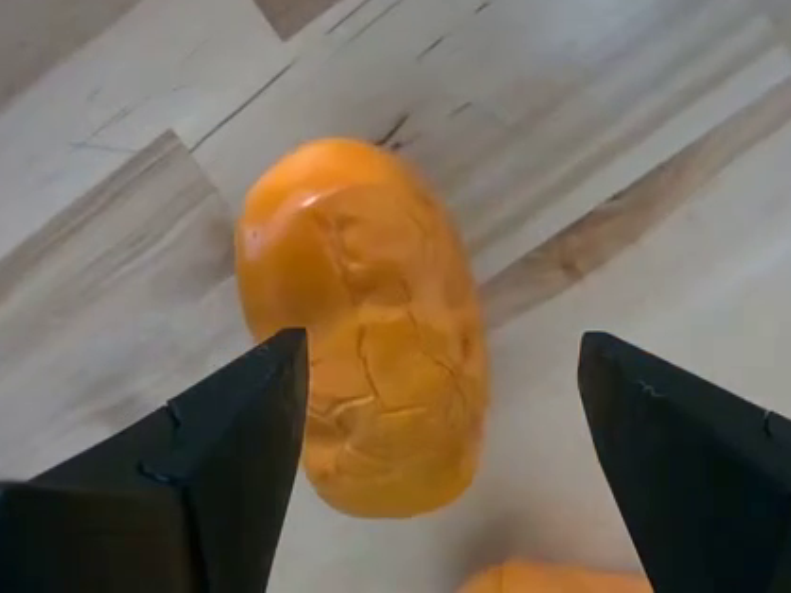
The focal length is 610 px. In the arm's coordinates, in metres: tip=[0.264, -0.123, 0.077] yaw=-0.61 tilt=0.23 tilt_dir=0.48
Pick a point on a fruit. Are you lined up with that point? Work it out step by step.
Fruit: pixel (350, 254)
Where the gripper would land: (423, 336)
Gap right in the image: about -0.015 m
Gap up in the image: about 0.018 m
Image right, in the arm's axes = (cos(yaw), sin(yaw)) = (cos(-0.61), sin(-0.61)) = (0.820, -0.573)
Image up, in the arm's axes = (-sin(yaw), cos(yaw)) = (0.573, 0.820)
Move = gap right * image right + gap up * image up = -0.015 * (0.820, -0.573) + 0.018 * (0.573, 0.820) = (-0.002, 0.023) m
Target = tip + move = (0.264, -0.123) + (-0.002, 0.023) = (0.262, -0.100) m
Distance to move = sqrt((-0.002)^2 + 0.023^2) = 0.023 m
Lined up (within 0.02 m)? 0.023 >= 0.02, so no
